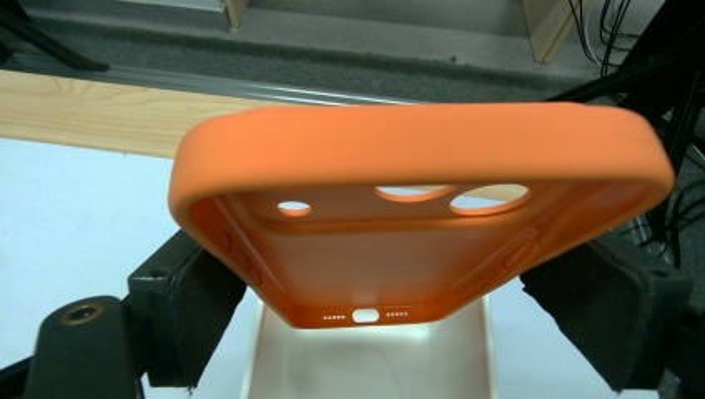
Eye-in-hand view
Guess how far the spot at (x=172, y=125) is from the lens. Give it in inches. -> 13.5 in
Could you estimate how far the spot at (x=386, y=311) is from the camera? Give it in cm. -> 17.2 cm
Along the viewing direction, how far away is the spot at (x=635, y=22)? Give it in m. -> 1.240 m
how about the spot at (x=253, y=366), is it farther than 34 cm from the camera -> nope
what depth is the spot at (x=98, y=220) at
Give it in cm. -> 26.9 cm
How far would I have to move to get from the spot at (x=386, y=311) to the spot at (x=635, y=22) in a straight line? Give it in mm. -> 1585 mm
